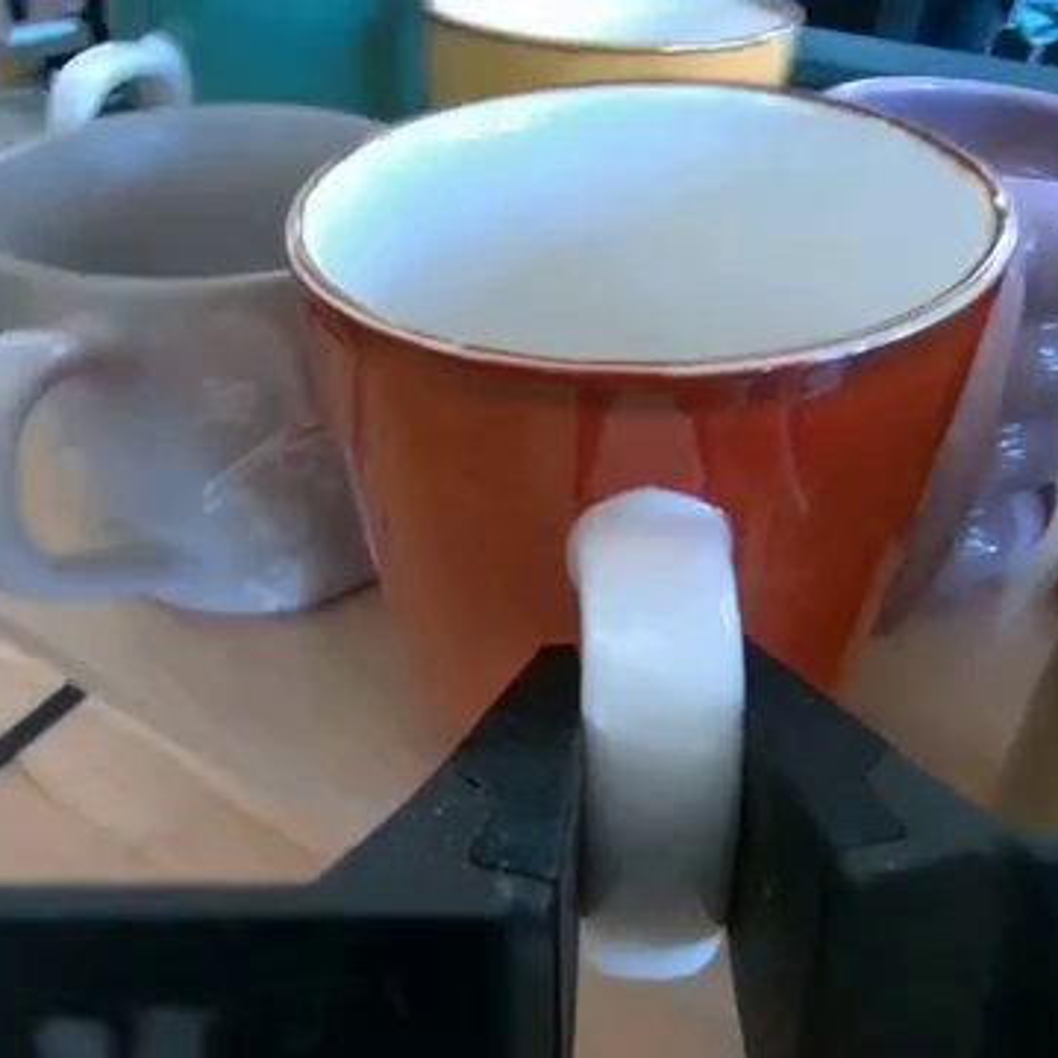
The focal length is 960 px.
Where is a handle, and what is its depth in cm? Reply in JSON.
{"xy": [653, 548], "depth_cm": 9.2}
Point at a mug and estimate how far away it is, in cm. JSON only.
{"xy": [116, 221], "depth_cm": 22.7}
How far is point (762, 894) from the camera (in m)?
0.073
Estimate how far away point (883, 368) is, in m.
0.110
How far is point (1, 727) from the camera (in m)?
0.380
